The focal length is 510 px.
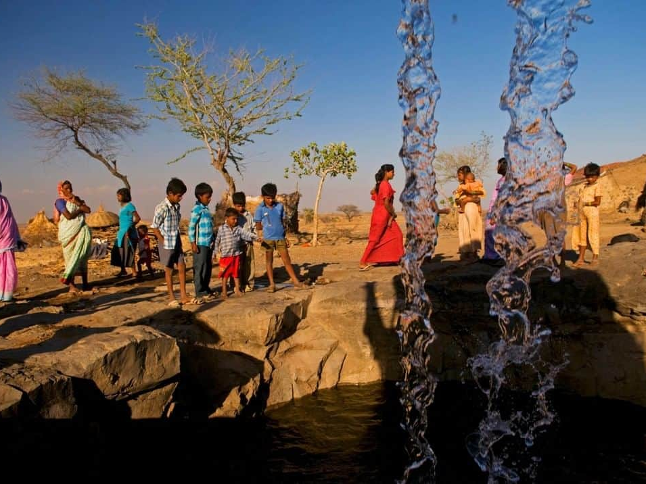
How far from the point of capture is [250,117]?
1436cm

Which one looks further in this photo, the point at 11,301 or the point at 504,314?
the point at 11,301

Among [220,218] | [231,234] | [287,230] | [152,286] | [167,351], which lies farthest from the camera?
[287,230]

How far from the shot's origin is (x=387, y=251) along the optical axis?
7205 millimetres

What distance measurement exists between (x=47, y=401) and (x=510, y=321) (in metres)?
4.53

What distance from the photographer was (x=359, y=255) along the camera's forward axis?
1119 centimetres

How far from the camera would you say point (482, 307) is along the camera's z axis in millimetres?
5618

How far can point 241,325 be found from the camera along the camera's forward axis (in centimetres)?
525

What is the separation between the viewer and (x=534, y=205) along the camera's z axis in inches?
234

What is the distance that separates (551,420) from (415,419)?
1.21 metres

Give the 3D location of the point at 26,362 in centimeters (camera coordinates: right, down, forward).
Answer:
(-204, 83, 350)

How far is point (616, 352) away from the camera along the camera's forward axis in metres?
5.15

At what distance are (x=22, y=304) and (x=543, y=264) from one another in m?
6.28

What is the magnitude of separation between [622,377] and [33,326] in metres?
5.69

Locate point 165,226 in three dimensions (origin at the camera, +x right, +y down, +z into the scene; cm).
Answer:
(-181, -18, 583)

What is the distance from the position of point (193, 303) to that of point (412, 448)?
2.88 metres

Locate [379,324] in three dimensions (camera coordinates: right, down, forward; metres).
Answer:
(0.64, 0.94, 5.74)

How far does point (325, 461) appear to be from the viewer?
3867mm

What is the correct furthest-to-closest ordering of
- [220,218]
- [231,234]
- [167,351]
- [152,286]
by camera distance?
1. [220,218]
2. [152,286]
3. [231,234]
4. [167,351]

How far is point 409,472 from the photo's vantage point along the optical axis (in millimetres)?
3659

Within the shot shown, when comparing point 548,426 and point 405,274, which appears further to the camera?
point 405,274

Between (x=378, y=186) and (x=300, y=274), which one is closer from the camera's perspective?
(x=378, y=186)

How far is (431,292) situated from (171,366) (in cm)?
296
